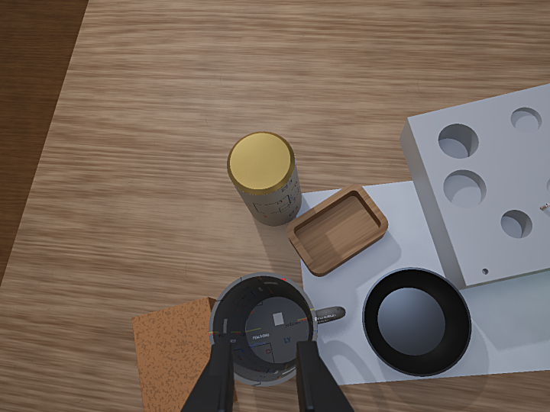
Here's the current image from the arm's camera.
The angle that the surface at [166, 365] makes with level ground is 0°.
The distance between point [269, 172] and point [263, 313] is 0.169 meters.
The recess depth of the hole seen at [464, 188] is 0.016 meters.
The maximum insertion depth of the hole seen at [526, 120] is 0.008 meters.
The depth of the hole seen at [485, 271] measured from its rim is 0.008 meters.
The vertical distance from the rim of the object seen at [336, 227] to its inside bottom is 0.020 meters.
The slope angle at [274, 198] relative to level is 90°.
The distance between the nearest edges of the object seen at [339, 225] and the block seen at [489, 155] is 0.048 meters.
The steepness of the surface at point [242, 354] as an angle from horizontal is 84°.
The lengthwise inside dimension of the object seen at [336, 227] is 0.086 meters.
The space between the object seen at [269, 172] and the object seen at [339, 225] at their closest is 0.007 meters.
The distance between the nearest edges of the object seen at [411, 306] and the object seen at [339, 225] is 0.037 meters.
